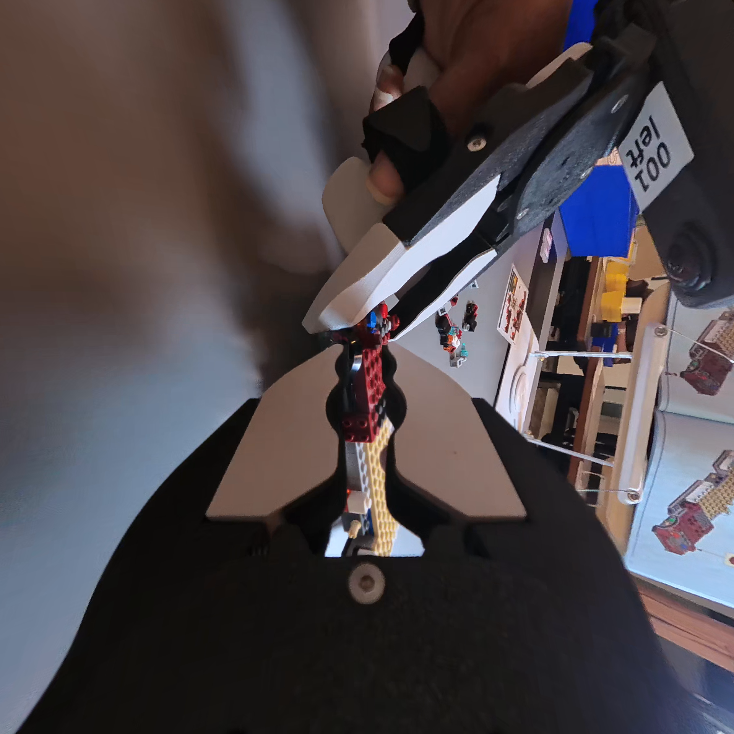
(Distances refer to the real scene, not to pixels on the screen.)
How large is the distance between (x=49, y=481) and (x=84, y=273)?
0.070 m

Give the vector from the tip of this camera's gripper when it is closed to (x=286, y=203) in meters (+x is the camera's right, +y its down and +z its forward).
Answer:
(-0.040, -0.074, 0.011)

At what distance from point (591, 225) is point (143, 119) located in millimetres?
720

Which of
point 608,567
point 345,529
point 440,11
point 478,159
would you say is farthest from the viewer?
point 345,529

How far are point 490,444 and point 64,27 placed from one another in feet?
0.571

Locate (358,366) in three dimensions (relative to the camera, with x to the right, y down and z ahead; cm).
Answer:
(-0.4, 0.0, 14.4)

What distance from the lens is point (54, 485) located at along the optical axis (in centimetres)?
10.3

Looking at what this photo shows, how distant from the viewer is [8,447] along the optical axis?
94mm

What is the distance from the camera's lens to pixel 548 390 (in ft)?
9.707

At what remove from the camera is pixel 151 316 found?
0.118 metres

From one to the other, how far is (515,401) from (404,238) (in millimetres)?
440

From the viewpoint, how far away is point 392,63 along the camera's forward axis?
0.149m

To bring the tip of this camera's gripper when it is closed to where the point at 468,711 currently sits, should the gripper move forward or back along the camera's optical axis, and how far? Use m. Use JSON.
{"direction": "back", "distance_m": 0.106}

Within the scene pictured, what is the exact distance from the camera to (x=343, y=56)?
17.1cm

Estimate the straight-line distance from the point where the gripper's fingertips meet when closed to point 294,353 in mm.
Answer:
47

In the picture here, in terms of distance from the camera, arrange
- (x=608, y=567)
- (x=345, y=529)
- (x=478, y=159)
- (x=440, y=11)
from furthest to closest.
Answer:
(x=345, y=529), (x=440, y=11), (x=478, y=159), (x=608, y=567)

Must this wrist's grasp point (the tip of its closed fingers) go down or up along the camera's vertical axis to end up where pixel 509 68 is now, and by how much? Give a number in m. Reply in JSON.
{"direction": "up", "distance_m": 0.101}

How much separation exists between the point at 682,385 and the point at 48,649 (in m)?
0.525

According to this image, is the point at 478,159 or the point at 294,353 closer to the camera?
the point at 478,159

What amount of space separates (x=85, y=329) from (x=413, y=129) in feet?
0.427

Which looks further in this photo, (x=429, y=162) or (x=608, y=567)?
(x=429, y=162)

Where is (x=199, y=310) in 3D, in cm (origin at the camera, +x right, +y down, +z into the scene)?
(-7.1, -2.4, 13.1)

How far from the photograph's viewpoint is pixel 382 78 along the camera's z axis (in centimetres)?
13.9

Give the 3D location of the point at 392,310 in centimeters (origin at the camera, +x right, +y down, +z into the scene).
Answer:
(1.6, -3.4, 18.8)

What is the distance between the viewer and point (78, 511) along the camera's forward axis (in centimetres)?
10.9

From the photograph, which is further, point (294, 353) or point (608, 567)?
point (294, 353)

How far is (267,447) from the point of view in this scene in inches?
3.09
